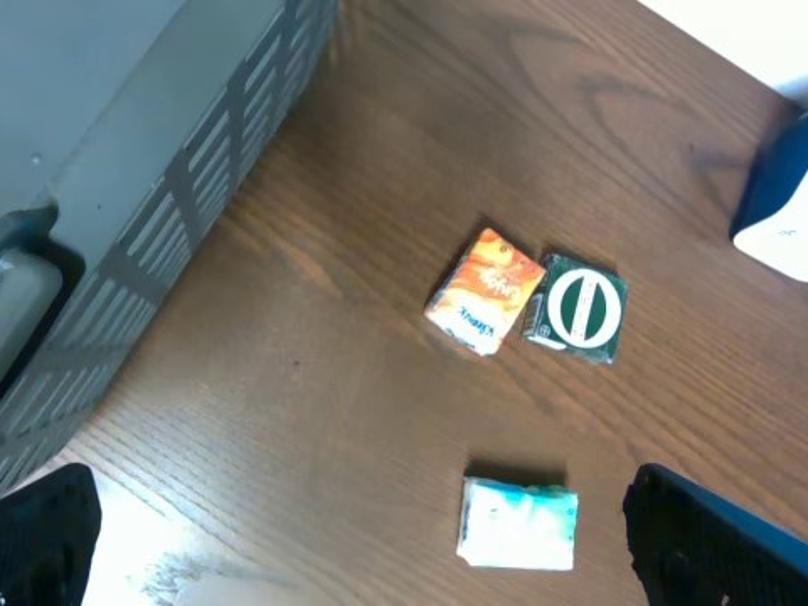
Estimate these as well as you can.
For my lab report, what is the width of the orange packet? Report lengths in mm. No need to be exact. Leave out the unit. 53
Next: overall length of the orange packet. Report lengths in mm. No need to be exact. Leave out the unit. 75
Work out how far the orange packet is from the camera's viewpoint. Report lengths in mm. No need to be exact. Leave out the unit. 369
